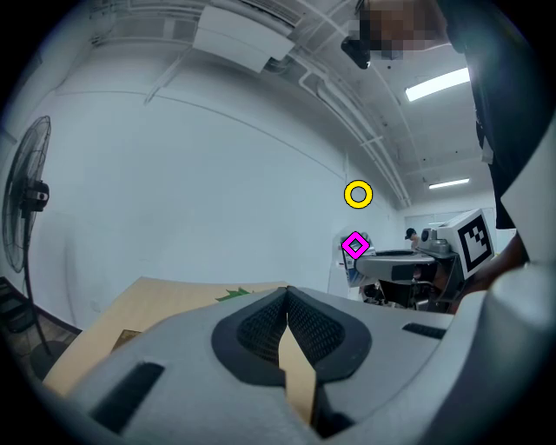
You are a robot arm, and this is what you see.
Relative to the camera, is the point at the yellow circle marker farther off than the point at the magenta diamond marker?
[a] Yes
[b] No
a
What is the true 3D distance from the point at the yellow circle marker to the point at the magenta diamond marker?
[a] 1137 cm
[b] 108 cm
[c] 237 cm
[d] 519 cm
c
